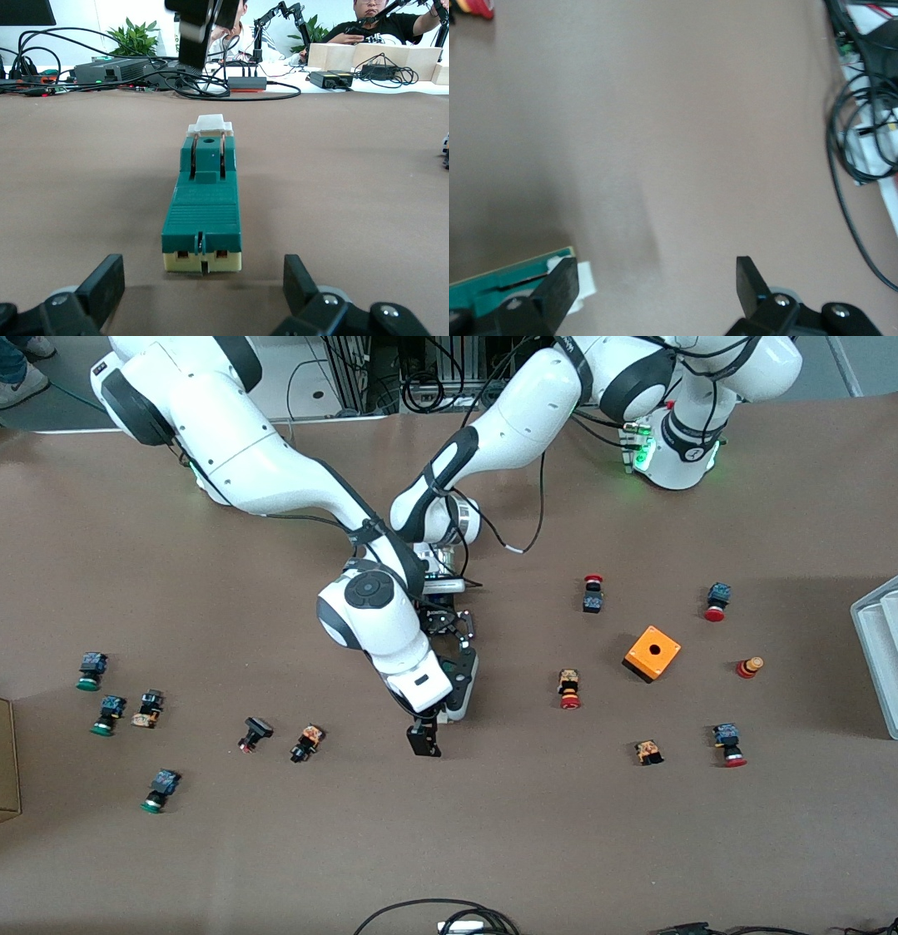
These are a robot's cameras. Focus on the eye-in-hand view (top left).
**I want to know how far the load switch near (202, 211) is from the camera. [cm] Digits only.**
16.0

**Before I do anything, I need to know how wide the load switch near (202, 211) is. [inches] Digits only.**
1.6

